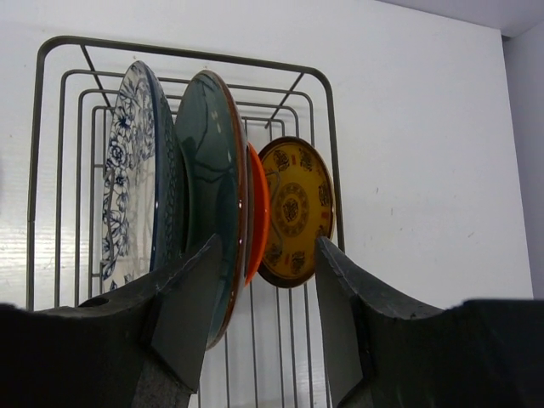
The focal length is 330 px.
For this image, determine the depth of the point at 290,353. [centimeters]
About 39.6 centimeters.
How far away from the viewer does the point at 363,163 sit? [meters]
I'd estimate 0.464 meters.
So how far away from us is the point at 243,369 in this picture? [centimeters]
Around 37.6 centimeters.
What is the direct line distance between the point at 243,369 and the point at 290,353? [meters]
Around 0.058 meters.
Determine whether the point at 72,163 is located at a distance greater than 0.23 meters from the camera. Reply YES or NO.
YES.
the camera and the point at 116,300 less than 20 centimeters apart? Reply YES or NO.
YES.
